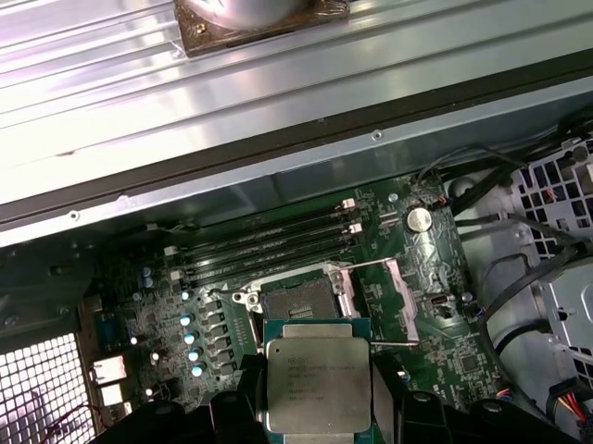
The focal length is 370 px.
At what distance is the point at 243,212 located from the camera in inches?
11.56

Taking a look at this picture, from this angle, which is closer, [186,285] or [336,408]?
[336,408]

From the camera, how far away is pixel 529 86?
0.162 m

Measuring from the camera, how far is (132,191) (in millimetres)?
161

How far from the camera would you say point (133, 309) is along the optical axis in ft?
0.998

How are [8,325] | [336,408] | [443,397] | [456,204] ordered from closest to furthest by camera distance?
[336,408] < [8,325] < [443,397] < [456,204]

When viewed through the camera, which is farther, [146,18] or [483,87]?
[146,18]

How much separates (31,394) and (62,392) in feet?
0.084

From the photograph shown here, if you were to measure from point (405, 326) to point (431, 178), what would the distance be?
0.410ft

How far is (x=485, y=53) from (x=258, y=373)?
33.9cm

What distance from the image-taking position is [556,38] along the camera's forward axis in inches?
12.80

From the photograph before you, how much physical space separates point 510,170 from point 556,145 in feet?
0.161

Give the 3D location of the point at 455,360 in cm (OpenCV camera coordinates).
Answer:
(12.9, 10.8, 29.5)

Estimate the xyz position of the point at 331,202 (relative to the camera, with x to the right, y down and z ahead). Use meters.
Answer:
(0.029, -0.021, 0.307)

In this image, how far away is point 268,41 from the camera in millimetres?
336

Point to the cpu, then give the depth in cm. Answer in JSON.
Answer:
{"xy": [317, 381], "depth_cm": 14.8}

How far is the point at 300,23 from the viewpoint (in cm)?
33.0

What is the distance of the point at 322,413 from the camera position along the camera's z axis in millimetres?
147
